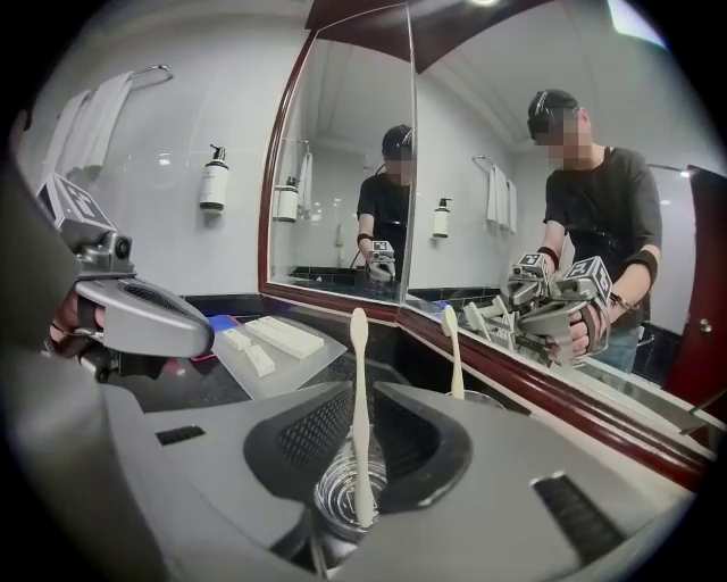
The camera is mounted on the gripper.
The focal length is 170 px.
quick q: the spot at pixel (498, 243) farther from cam than the spot at pixel (216, 239)? Yes or no? Answer: Yes.
Estimate depth: the spot at pixel (224, 291). [inches] Answer: ~15.7 inches.
Next, the distance between the spot at pixel (244, 343) and the spot at pixel (269, 368). [inches] Answer: ~3.7 inches.
Quick check: how far is the spot at pixel (498, 243) from the spot at pixel (384, 337)? [inches] Answer: ~46.6 inches.
Given the spot at pixel (384, 337) and the spot at pixel (269, 368), return the one farther from the camera. Answer: The spot at pixel (384, 337).
Straight-line distance, the spot at pixel (216, 239) to the spot at pixel (224, 291)? [inches] Answer: ~5.6 inches.
Compute the depth of the spot at pixel (244, 343) in camera coordinates. [inches] Answer: ~10.7 inches.
Tell me the distance from the camera to the spot at pixel (411, 224). [inches] Answer: ~10.7 inches.
